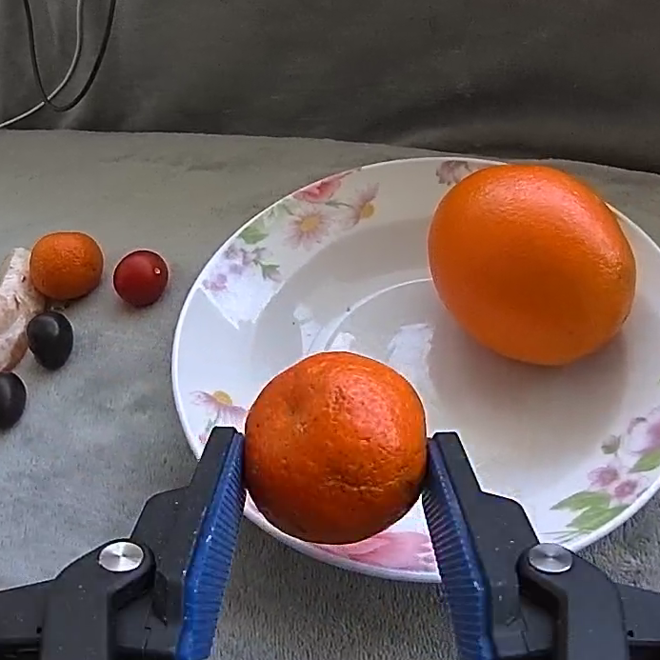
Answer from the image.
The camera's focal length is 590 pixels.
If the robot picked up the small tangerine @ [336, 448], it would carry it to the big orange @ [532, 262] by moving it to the right in the frame.
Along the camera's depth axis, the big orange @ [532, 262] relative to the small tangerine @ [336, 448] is farther.
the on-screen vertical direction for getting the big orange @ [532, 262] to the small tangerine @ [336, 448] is down
